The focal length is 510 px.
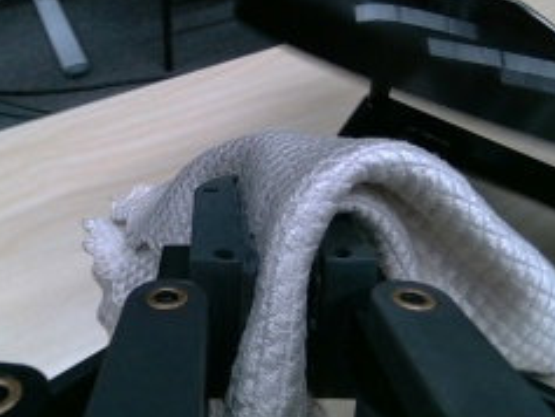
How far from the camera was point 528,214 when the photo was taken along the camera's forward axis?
391mm

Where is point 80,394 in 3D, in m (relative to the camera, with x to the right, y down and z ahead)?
(-0.027, 0.025, 0.066)

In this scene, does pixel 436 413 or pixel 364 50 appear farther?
pixel 364 50

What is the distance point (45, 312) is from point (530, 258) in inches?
10.94

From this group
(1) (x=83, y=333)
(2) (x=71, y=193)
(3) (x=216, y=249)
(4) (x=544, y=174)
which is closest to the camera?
(3) (x=216, y=249)

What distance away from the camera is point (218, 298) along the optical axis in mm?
82

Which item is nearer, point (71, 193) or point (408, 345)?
point (408, 345)

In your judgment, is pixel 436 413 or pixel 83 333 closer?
pixel 436 413

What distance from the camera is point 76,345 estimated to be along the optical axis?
28.9 cm

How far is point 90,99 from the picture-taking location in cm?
126.7

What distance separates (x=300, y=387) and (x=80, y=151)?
0.341 m

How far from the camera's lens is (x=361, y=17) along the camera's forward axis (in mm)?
128

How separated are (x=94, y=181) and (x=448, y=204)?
31.0cm

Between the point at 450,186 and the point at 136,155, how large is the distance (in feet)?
1.037

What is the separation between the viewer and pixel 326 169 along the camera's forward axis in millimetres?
92

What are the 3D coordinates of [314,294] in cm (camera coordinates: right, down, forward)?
(0.6, 1.4, 8.6)

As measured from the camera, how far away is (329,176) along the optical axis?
9.1 cm

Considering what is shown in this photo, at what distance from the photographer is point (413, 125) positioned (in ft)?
1.292

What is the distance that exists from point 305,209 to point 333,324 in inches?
0.76

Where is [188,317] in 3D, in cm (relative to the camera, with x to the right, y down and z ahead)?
(-1.2, 1.5, 6.9)

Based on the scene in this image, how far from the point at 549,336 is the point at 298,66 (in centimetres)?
39.7

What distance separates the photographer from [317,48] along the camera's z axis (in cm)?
13.3

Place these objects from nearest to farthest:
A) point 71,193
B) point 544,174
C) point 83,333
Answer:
point 83,333 < point 71,193 < point 544,174
